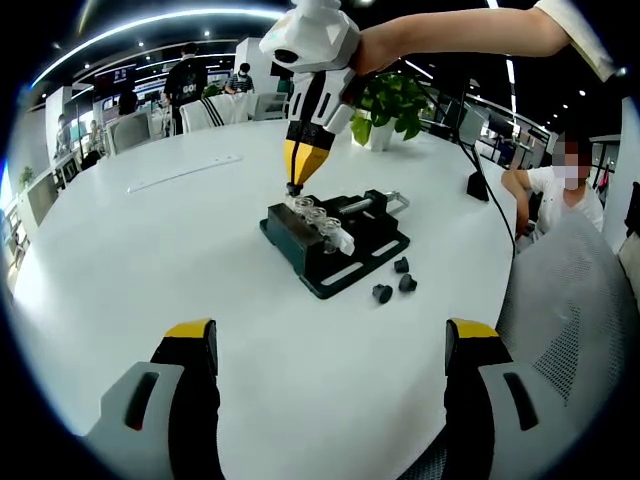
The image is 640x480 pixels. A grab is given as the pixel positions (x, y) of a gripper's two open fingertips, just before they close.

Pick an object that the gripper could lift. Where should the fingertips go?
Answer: [[396, 271], [416, 302]]

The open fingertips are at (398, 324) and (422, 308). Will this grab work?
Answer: No

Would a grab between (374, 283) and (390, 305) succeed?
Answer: Yes

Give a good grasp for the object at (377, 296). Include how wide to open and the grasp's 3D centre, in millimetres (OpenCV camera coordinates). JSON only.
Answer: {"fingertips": [[368, 302], [393, 289]], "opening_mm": 34, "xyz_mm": [52, 61, 194]}

